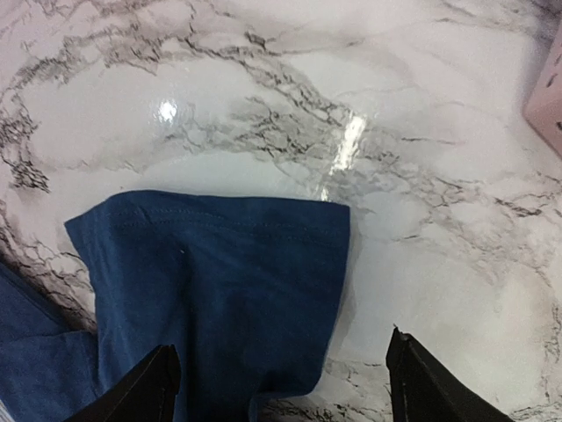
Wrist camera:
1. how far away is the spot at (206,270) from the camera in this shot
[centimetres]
Its depth is about 14.8cm.
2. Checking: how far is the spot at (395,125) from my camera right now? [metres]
The depth is 0.127m.
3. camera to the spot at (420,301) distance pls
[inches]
Depth: 5.0in.
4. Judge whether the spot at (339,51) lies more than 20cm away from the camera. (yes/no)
no
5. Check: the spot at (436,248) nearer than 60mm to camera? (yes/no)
no
